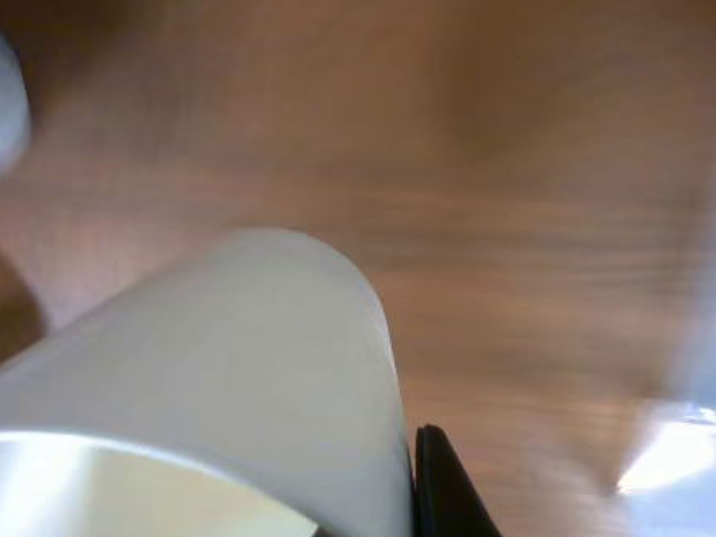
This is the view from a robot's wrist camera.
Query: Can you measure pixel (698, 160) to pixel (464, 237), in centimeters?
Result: about 10.1cm
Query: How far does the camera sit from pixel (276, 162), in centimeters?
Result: about 22.4cm
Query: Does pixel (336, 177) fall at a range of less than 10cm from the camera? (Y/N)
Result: N
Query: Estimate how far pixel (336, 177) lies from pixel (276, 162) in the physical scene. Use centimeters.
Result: about 2.6cm
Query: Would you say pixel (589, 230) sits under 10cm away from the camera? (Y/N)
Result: N
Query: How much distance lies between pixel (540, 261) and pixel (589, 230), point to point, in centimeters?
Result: about 2.4cm
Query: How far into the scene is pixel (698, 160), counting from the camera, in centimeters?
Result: about 20.4cm
